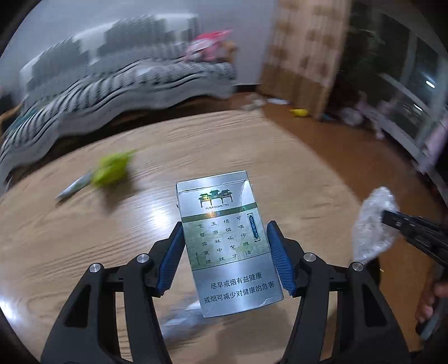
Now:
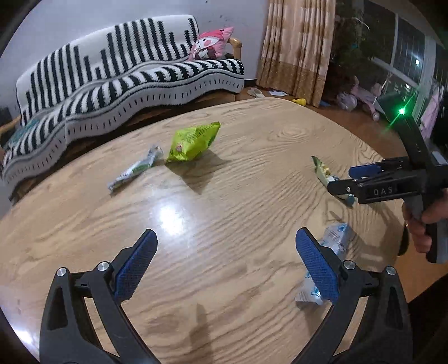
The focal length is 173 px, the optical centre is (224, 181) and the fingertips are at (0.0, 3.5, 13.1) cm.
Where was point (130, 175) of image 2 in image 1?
[69, 191]
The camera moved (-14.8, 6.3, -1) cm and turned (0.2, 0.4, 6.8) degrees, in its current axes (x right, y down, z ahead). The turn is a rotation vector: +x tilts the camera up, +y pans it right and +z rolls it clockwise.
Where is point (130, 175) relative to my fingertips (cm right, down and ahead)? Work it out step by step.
Match in image 1: (69, 191)
Lens distortion: too large to triangulate
Depth ≈ 24.6 cm
Right of the camera ≈ -15.0 cm
Down from the camera ≈ -1.0 cm
From the fingertips = (right, down, depth) - fingertips = (-15.0, -1.0, 24.6) - (0.0, 3.5, 13.1) = (-15.0, -4.5, 11.5) cm
Between the fingers? no
